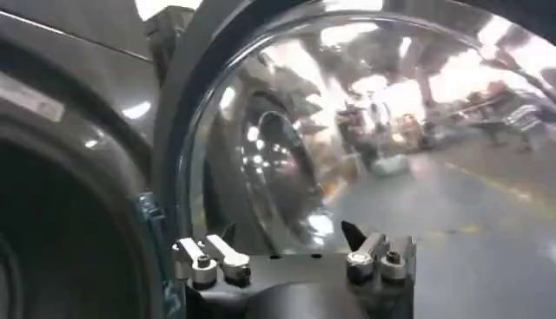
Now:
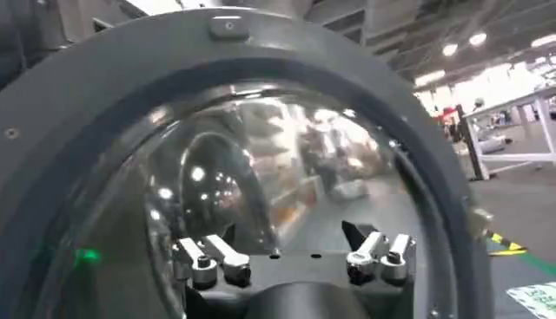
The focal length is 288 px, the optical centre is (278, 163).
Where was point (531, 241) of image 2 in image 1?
out of view
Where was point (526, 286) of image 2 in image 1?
out of view
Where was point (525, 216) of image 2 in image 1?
out of view
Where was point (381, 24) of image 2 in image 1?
out of view
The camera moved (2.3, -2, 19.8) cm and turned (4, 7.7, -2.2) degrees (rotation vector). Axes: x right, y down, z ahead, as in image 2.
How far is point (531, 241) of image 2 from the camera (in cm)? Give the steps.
Same point in image 1: out of view, so can't triangulate
Estimated depth: about 155.9 cm
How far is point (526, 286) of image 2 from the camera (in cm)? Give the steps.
Same point in image 1: out of view, so can't triangulate
Estimated depth: about 114.2 cm
